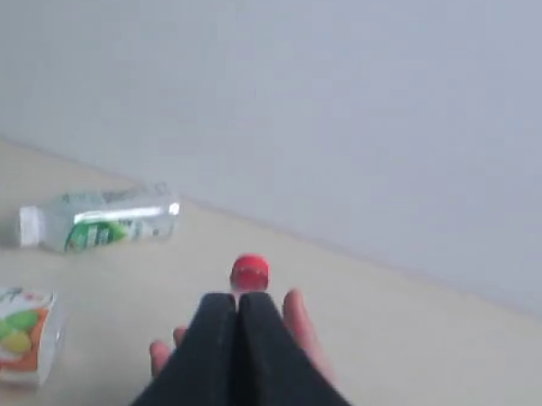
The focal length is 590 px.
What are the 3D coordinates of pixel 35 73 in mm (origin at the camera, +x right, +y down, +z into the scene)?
(-315, -173, 770)

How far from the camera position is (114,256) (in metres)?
0.651

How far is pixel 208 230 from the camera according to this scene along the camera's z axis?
733 mm

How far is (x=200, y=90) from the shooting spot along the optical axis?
710 mm

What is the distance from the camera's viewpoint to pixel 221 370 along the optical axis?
8.8 cm

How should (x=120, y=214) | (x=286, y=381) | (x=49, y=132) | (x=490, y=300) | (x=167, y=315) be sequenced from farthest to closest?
(x=49, y=132) → (x=490, y=300) → (x=120, y=214) → (x=167, y=315) → (x=286, y=381)

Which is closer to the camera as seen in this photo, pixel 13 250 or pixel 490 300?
pixel 13 250

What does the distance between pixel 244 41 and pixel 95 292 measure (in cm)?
32.0

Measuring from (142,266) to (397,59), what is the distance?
1.155 feet

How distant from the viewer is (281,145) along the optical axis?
2.334ft

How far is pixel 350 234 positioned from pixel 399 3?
0.913 ft

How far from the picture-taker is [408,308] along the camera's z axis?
26.53 inches

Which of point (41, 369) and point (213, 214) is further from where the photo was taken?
point (213, 214)

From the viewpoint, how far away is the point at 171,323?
0.579m

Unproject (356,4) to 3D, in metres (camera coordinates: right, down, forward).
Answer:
(0.089, -0.207, 0.615)

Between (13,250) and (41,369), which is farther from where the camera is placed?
(13,250)

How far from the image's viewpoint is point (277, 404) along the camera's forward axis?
7.9cm

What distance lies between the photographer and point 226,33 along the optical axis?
669mm

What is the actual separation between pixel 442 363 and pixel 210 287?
24.3cm

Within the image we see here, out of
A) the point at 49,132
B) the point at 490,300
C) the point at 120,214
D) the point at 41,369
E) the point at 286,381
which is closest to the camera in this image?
the point at 286,381

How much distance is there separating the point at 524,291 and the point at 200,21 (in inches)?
18.98

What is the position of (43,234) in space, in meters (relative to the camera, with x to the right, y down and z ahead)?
(-0.241, 0.034, 0.619)

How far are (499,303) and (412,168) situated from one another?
191 mm
